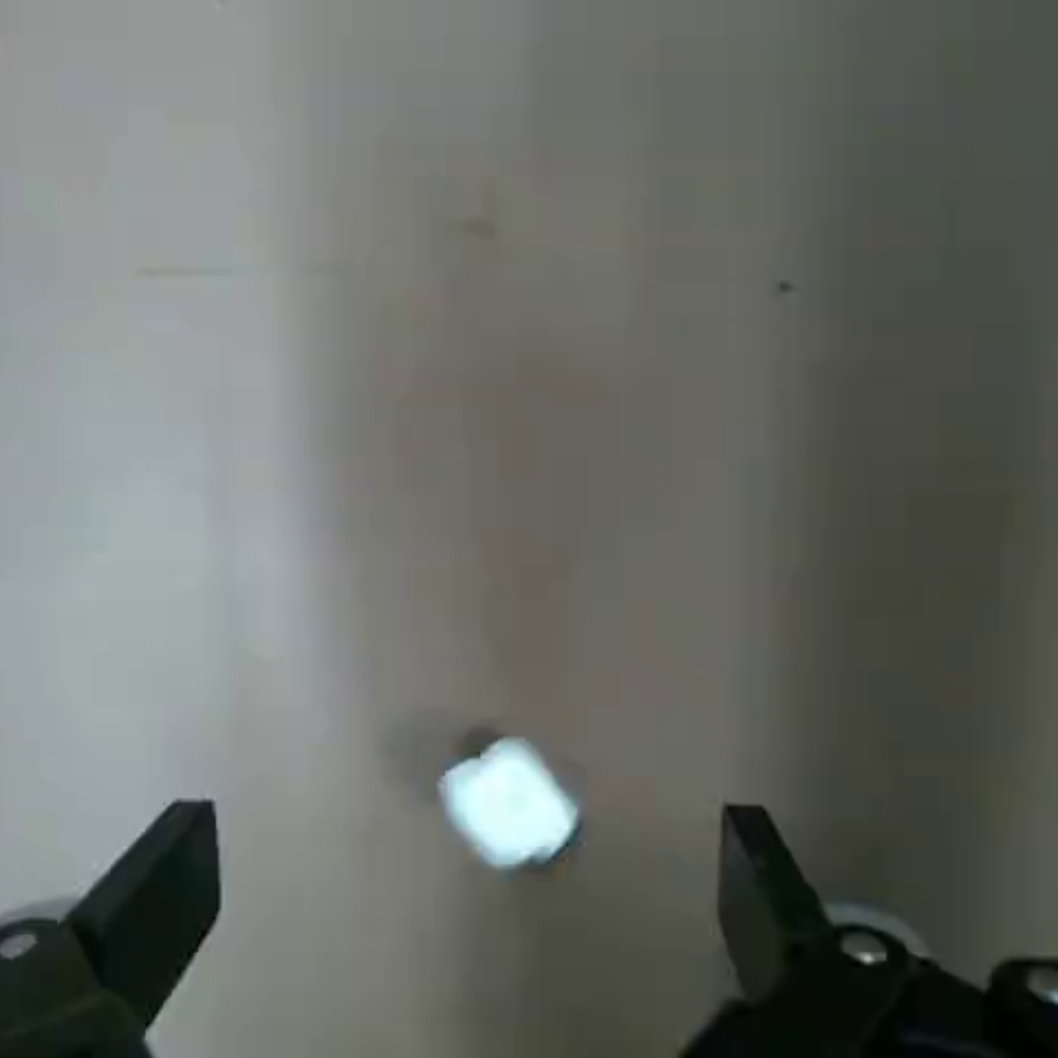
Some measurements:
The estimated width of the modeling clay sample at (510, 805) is 4 cm.
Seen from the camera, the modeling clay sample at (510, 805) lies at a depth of 30 cm.
